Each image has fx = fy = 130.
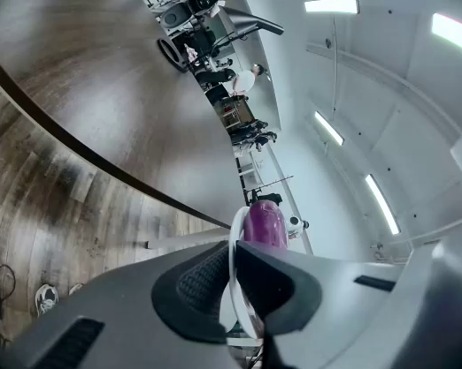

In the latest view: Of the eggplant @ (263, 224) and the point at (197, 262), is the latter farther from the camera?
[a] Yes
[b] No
[b] No
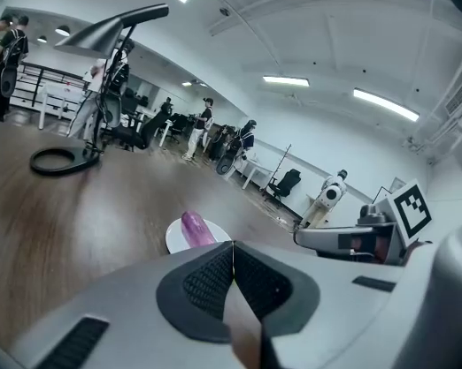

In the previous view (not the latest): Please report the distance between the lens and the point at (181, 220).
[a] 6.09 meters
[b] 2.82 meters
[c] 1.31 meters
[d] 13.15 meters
[c] 1.31 meters
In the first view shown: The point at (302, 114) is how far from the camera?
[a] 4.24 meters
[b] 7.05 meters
[a] 4.24 meters
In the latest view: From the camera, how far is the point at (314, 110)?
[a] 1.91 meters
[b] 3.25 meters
[b] 3.25 meters
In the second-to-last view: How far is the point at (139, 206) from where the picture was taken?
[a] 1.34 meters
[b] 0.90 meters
[b] 0.90 meters
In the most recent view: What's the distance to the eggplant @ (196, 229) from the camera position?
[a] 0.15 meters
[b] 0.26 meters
[b] 0.26 meters
